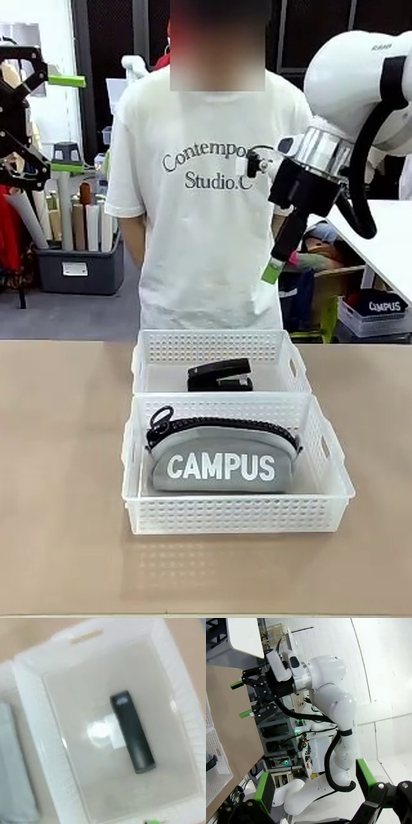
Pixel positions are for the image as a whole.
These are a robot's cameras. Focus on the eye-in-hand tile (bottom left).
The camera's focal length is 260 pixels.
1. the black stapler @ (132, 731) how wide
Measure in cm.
2.9 cm
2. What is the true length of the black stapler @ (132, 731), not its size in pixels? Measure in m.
0.112 m
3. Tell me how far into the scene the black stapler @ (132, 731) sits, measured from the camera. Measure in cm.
33.9 cm
